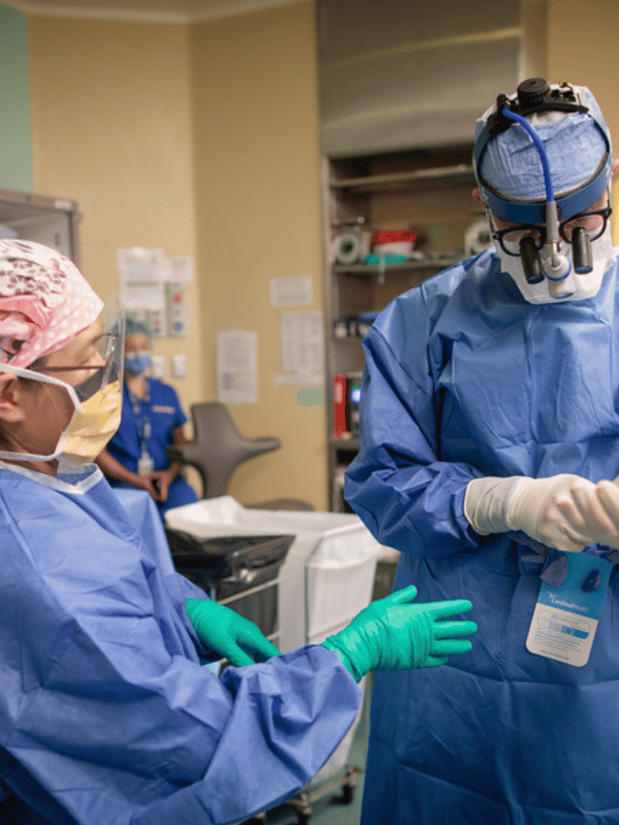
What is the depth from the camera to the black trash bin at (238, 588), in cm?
204.9
